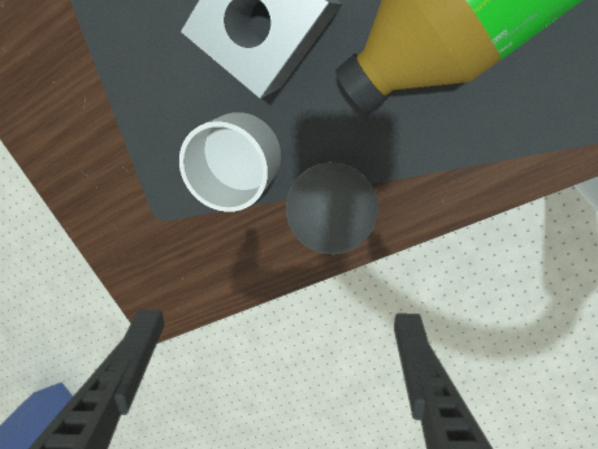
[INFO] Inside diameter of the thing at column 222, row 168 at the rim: 5 centimeters
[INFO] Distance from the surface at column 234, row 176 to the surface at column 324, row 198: 9 centimeters
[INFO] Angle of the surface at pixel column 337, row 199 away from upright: 55 deg
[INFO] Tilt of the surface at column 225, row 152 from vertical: 90 deg
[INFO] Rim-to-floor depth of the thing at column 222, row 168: 3 centimeters
